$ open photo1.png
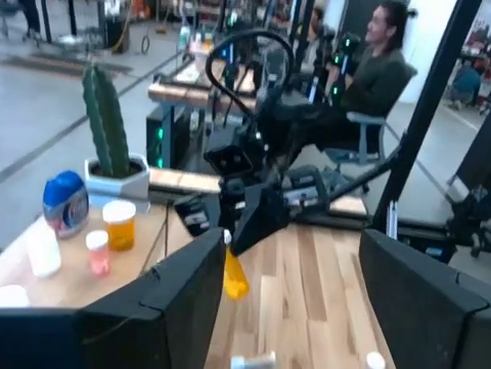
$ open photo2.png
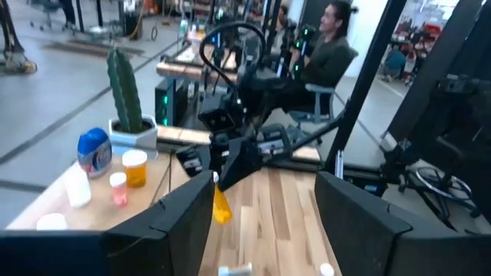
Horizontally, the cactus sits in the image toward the left.
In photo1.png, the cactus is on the left.
